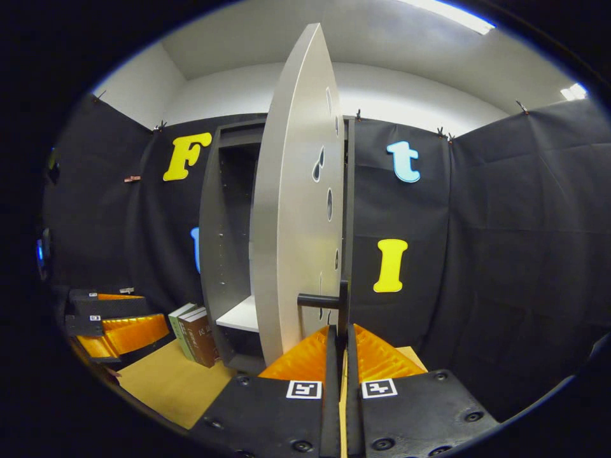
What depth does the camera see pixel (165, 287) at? about 84.3cm
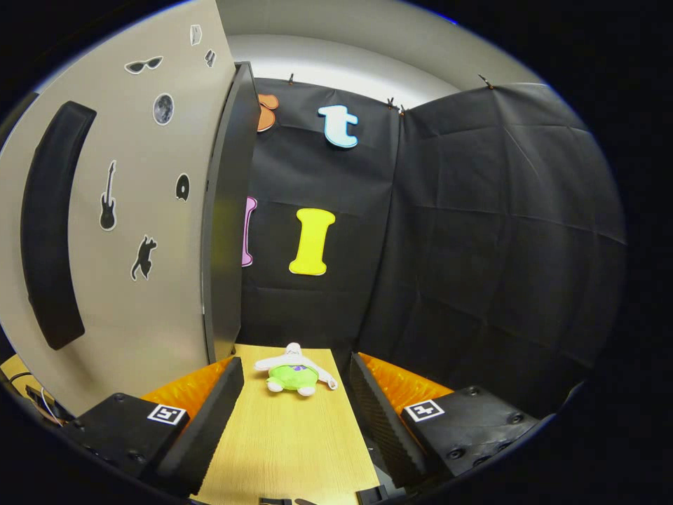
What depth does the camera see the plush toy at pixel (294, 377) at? about 49.9cm
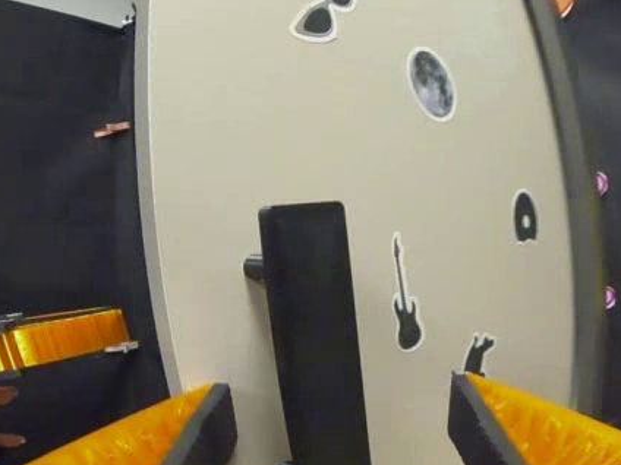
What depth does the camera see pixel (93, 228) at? about 116.2cm
